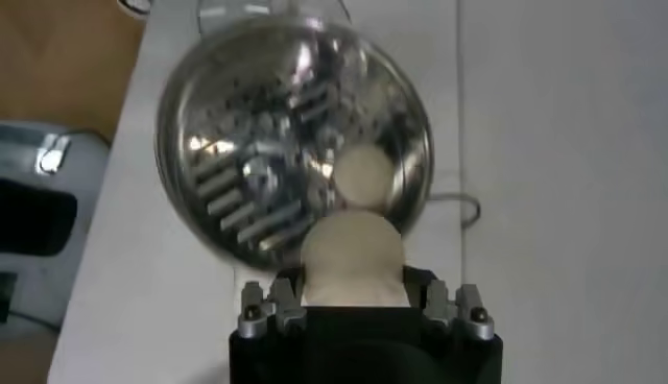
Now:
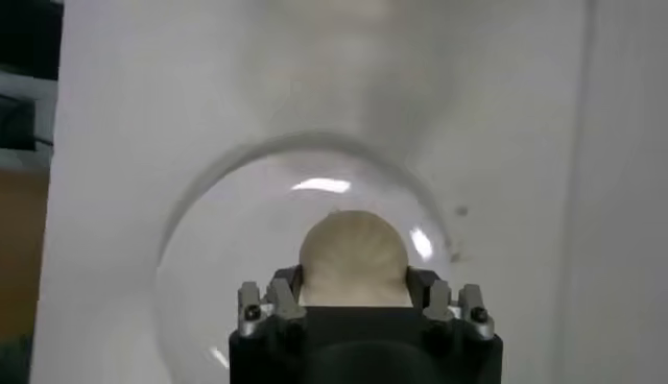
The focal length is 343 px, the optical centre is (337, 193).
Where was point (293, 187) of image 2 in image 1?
out of view
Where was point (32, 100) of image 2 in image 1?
[15, 275]
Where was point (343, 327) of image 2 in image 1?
on the gripper
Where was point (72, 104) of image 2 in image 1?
[68, 347]
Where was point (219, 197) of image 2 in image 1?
out of view
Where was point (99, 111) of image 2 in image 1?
[90, 350]
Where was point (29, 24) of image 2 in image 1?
[31, 215]
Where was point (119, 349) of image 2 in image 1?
out of view
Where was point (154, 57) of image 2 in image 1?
[140, 304]
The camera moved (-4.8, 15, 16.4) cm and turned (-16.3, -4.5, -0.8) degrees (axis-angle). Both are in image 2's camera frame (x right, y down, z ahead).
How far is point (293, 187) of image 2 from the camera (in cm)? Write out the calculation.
Match in image 1: out of view, so can't triangulate
Depth: about 36.1 cm
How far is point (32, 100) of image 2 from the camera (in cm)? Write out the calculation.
Match in image 1: (15, 275)
Lens distortion: small
With the camera's turn undone = (15, 275) rotated by (16.3, 4.5, 0.8) degrees = (68, 170)
Parallax in y = 170 - 100 = 70 px
Pixels from centre = 170 - 193 = -23 px
Depth = (focal length * move down - pixels from centre * move ahead) / parallax = (343 * 15 - (-23) * 16.4) / 70 = (5145 - (-377.2)) / 70 = 5522.2 / 70 = 78.9 cm
